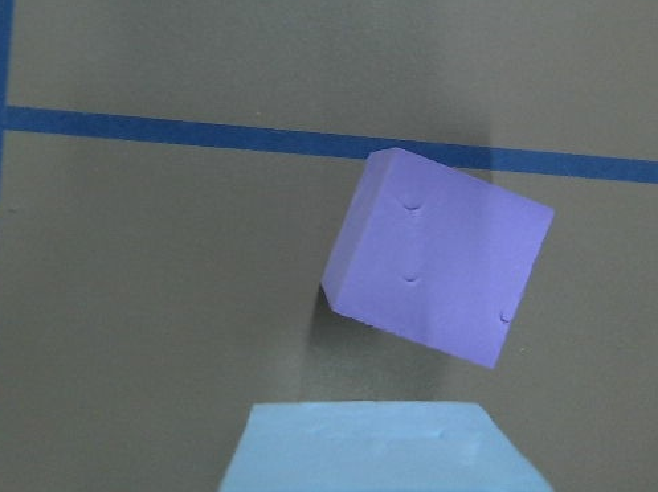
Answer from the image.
Question: what is distance of the surface at 547,187 to the camera
A rough figure will do.
Answer: Somewhere near 27 centimeters.

Question: Which of these two is further from the camera: the surface at 379,417, the surface at 584,17?
Answer: the surface at 584,17

Question: what depth is the surface at 309,385 at
A rough figure will do.
Answer: It's about 27 centimeters away.

Question: Say whether the surface at 168,213 is located less than 10 centimeters from the camera that shot this. True or false?
Answer: False

